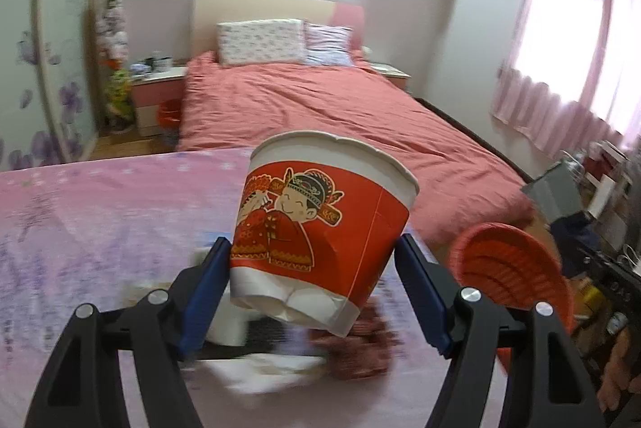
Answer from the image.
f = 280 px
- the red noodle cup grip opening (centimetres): 6.5
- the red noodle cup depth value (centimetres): 9.6
